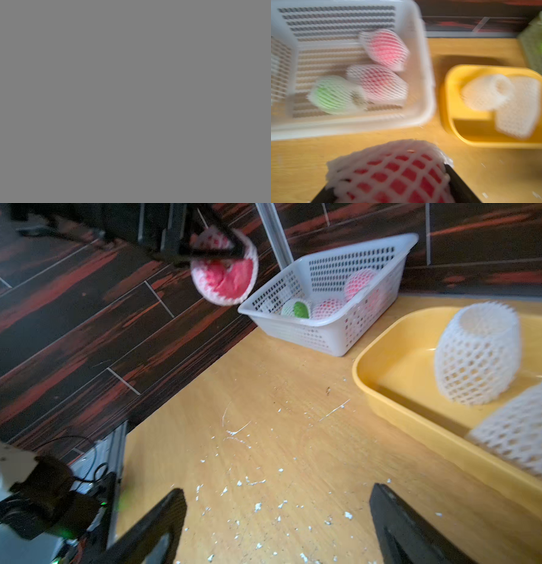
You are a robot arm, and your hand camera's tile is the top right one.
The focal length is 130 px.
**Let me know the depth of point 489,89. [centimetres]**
29.4 cm

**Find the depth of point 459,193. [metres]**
0.073 m

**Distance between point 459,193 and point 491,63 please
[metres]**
0.433 m

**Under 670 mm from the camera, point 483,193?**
yes

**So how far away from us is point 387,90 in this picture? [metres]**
0.266 m

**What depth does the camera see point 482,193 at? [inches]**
12.9 in

